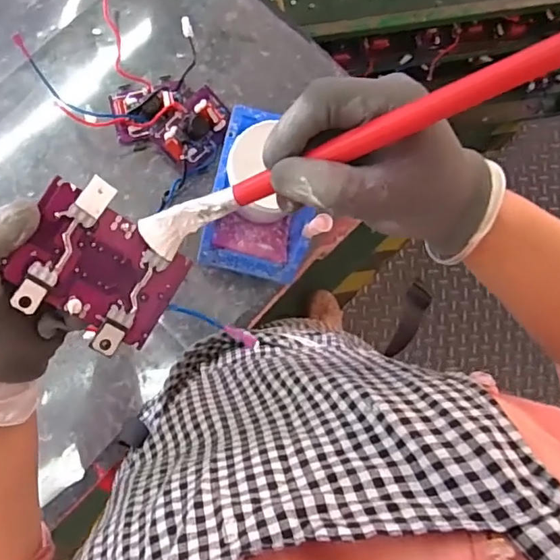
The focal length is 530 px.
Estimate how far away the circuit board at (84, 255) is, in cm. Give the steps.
Endpoints: (40, 197), (182, 282)
Real size ≈ 9.7 cm
Size in the image = √((182 - 40)² + (282 - 197)²) = 165 px
Distance from the camera = focal length × real size / size in the image = 530 × 9.7 / 165 = 31.2 cm
